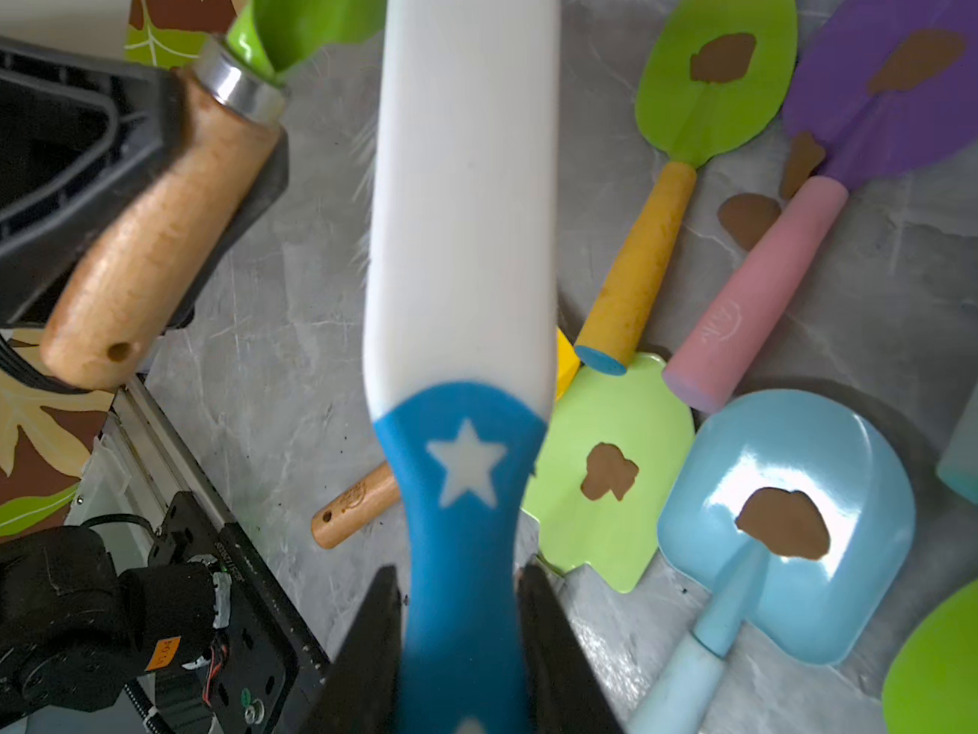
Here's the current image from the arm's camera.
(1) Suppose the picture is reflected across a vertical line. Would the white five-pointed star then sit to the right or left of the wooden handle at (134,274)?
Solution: left
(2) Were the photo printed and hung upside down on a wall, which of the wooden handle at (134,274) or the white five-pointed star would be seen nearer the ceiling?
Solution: the white five-pointed star
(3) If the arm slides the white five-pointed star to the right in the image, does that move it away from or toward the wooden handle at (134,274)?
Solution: away from
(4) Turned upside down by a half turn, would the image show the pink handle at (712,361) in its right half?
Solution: no
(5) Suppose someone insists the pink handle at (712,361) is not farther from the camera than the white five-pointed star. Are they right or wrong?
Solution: wrong
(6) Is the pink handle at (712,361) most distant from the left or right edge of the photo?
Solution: left
